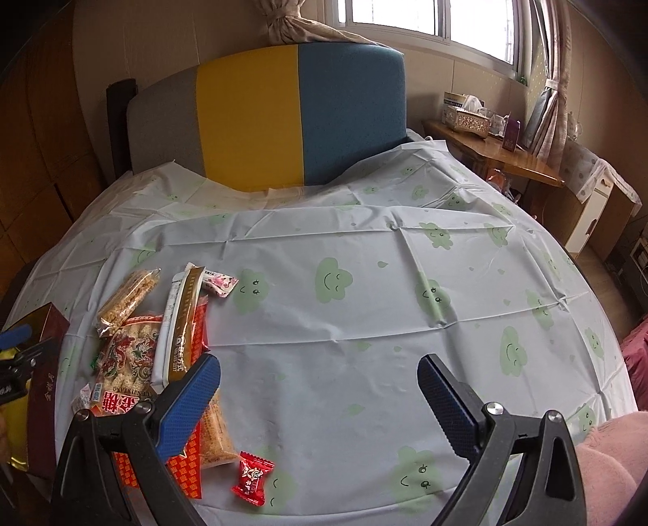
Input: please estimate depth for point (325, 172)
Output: About 32.5 inches.
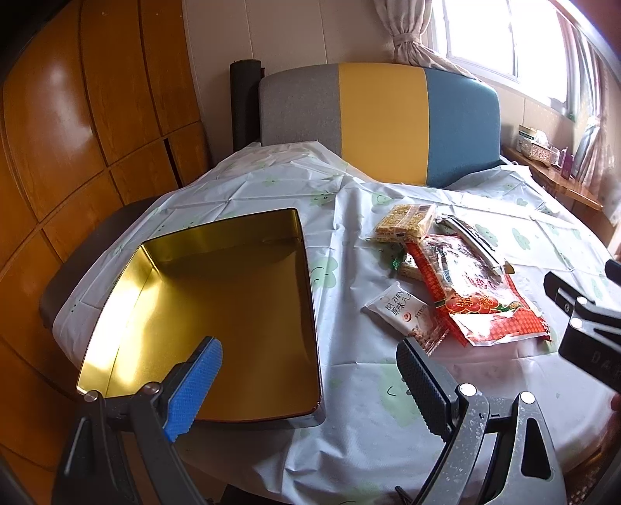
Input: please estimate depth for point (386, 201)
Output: About 16.5 inches.
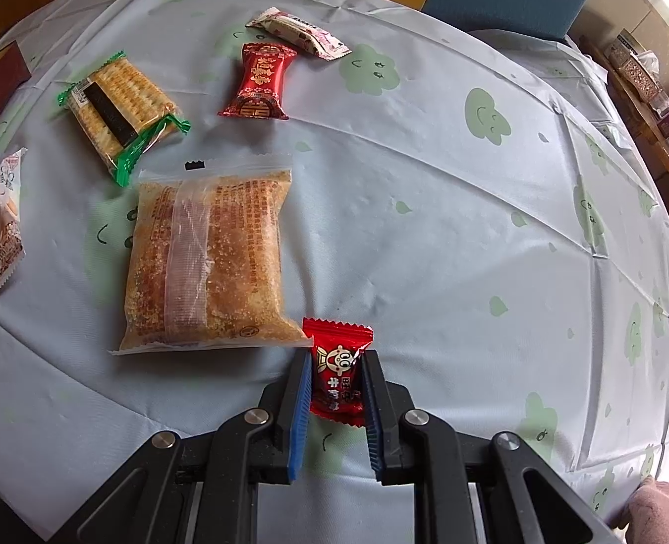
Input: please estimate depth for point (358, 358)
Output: About 4.5 inches.
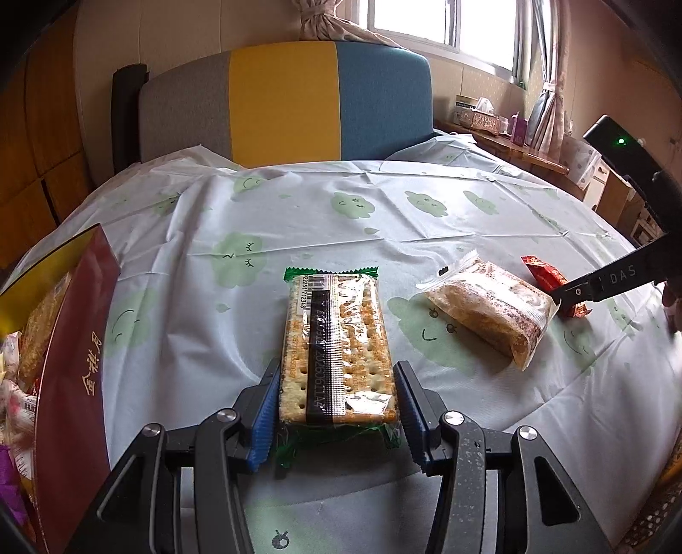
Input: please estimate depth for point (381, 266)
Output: About 7.4 inches.
